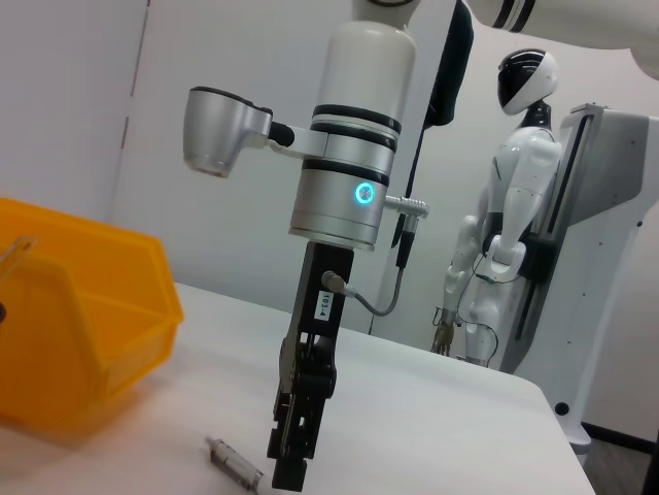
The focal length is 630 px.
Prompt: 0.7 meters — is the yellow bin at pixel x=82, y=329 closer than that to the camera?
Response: yes

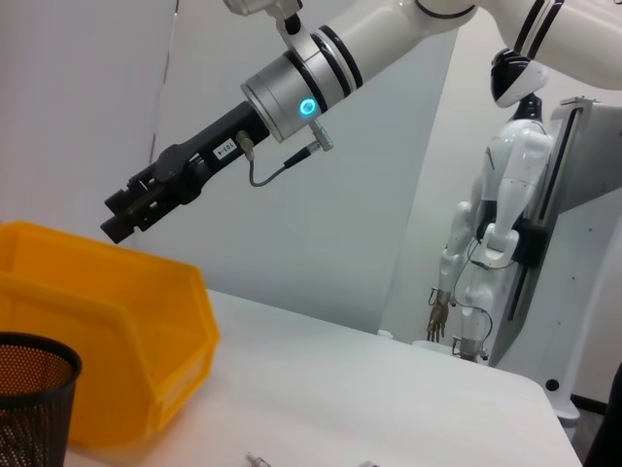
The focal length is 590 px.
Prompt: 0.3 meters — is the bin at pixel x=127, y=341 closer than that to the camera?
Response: no

